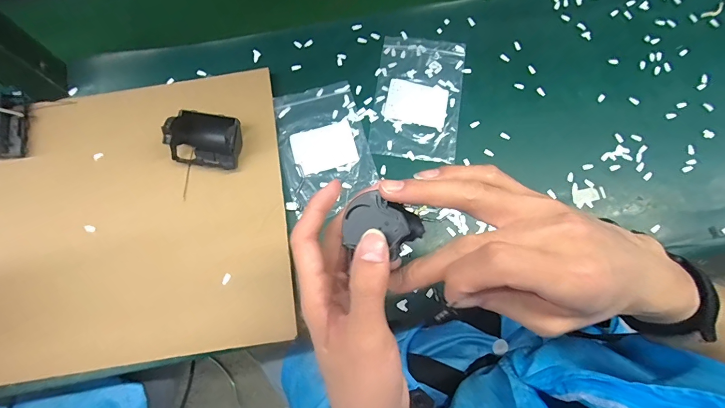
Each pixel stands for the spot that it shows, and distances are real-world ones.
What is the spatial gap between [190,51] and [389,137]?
26.5 cm

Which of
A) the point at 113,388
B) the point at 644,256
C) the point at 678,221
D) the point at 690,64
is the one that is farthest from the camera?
the point at 113,388

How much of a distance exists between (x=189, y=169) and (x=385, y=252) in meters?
0.297

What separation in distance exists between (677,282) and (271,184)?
0.351 metres

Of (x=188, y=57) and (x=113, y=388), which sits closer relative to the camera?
(x=188, y=57)

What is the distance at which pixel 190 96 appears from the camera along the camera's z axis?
0.427 meters

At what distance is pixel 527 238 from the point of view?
190 mm

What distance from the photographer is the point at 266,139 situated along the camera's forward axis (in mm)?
406

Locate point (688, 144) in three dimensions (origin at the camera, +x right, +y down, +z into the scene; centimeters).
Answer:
(37.1, -6.8, 41.6)

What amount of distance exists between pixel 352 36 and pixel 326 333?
1.200ft

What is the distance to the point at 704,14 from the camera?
0.455 metres

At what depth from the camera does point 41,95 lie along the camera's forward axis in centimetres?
41.3

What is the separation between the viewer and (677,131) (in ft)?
1.380

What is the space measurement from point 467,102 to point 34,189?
1.645 ft

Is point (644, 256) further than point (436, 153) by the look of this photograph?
No

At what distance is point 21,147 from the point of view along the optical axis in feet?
1.334

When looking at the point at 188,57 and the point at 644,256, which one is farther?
the point at 188,57

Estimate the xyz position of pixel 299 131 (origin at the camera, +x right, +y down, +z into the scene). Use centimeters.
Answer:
(-7.2, -8.3, 41.8)

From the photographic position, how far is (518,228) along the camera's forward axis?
197 mm

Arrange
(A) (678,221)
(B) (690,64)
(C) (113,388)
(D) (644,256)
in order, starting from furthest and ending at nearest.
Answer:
(C) (113,388)
(B) (690,64)
(A) (678,221)
(D) (644,256)

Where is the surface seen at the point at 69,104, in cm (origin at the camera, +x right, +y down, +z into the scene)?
(-34.1, -11.6, 42.5)

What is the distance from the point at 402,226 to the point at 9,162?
18.51 inches

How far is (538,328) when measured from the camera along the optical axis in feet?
0.679
